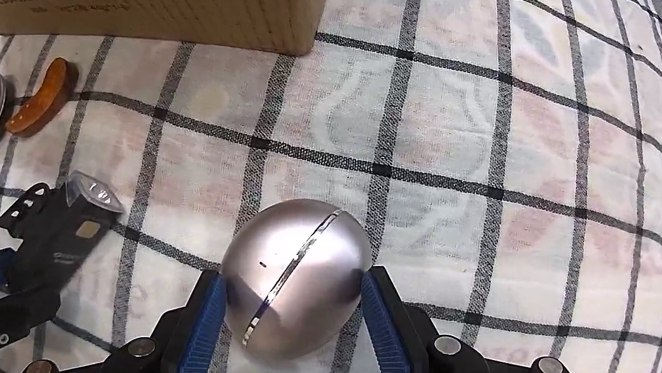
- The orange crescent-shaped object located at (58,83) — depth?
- about 162mm
